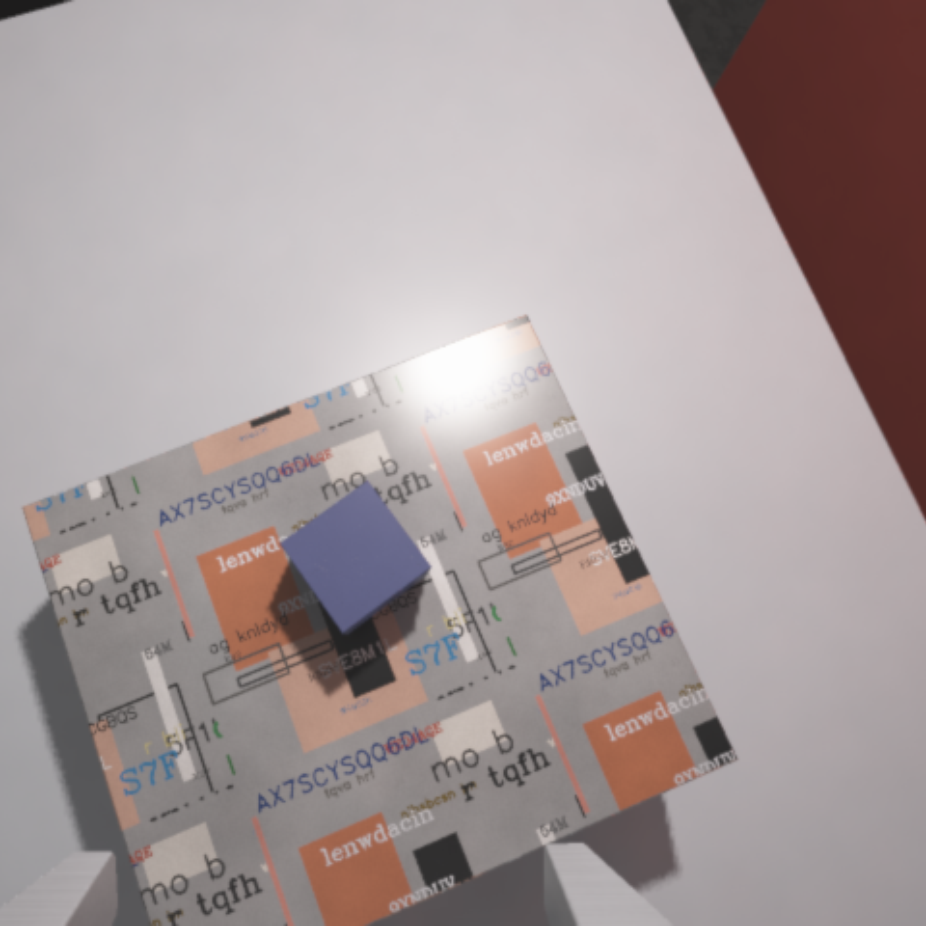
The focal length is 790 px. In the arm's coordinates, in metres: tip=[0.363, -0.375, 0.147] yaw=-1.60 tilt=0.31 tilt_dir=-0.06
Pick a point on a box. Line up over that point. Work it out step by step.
Box: at (392, 712)
Going straight down, the gripper lands at: (358, 745)
Offset right in the image ≈ 0.013 m
Offset up in the image ≈ 0.011 m
Image right, in the arm's axes = (cos(yaw), sin(yaw)) = (cos(-1.60), sin(-1.60)) = (-0.029, -1.000)
Image up, in the arm's axes = (-sin(yaw), cos(yaw)) = (1.000, -0.029)
Move = offset right × image right + offset up × image up = 0.013 × (-0.029, -1.000) + 0.011 × (1.000, -0.029) = (0.011, -0.013) m
Target = tip + move = (0.363, -0.375) + (0.011, -0.013) = (0.374, -0.388) m
Length of the move = √(0.011² + (-0.013)²) = 0.017 m
Lined up before moving (within 0.02 m)? 0.017 < 0.02, so yes
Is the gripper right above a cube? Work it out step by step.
Cube: at (355, 558)
Going straight down, the gripper lands at: (358, 745)
Offset right in the image ≈ 0.001 m
Offset up in the image ≈ 0.064 m
Image right, in the arm's axes = (cos(yaw), sin(yaw)) = (cos(-1.60), sin(-1.60)) = (-0.029, -1.000)
Image up, in the arm's axes = (-sin(yaw), cos(yaw)) = (1.000, -0.029)
Move = offset right × image right + offset up × image up = 0.001 × (-0.029, -1.000) + 0.064 × (1.000, -0.029) = (0.064, -0.003) m
Target = tip + move = (0.363, -0.375) + (0.064, -0.003) = (0.427, -0.378) m
Length of the move = √(0.064² + (-0.003)²) = 0.064 m
Lined up (within 0.02 m)? 0.064 ≥ 0.02, so no
